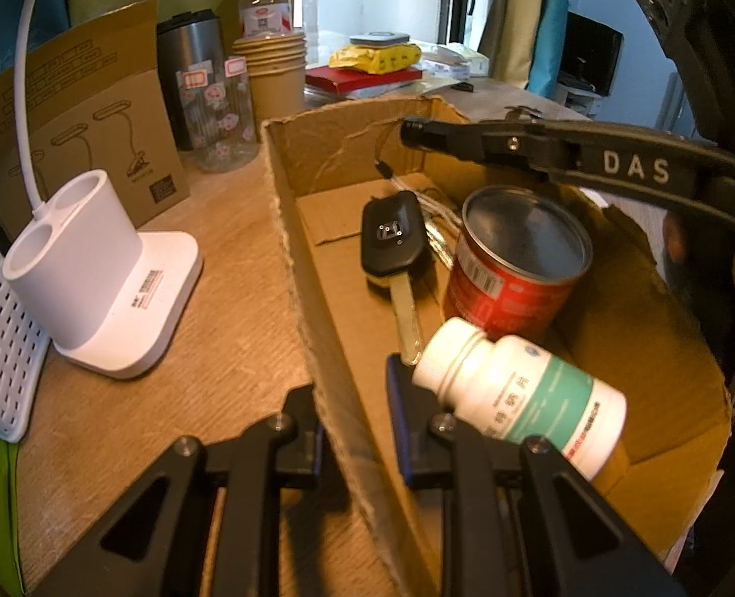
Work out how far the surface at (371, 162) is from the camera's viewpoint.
About 8.2 inches from the camera.
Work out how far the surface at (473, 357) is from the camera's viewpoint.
About 3.9 inches from the camera.
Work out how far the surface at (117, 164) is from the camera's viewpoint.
About 6.0 inches from the camera.
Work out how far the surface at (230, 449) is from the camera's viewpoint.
About 2.8 inches from the camera.
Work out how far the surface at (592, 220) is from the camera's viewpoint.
About 4.2 inches from the camera.
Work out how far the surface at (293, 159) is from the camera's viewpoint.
About 7.4 inches from the camera.
